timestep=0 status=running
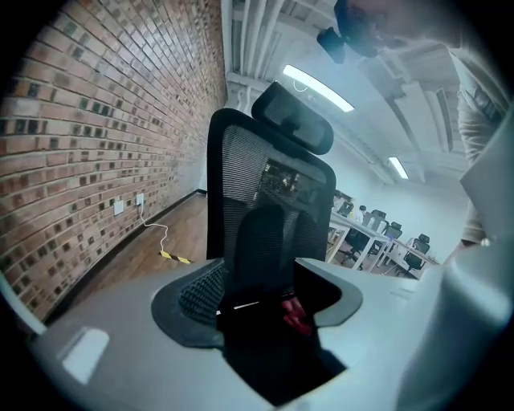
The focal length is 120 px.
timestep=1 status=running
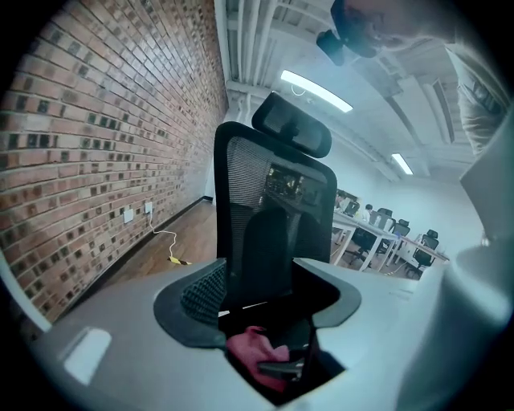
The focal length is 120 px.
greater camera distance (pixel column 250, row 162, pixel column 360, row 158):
pixel column 360, row 158
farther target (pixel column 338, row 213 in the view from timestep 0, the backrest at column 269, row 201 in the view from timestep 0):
pixel column 338, row 213 in the view from timestep 0
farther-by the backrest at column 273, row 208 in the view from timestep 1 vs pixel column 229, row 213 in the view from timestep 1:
0.2 feet
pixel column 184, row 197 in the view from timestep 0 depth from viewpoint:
6.3 feet
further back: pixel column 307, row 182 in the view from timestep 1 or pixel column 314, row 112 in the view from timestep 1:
pixel column 314, row 112 in the view from timestep 1
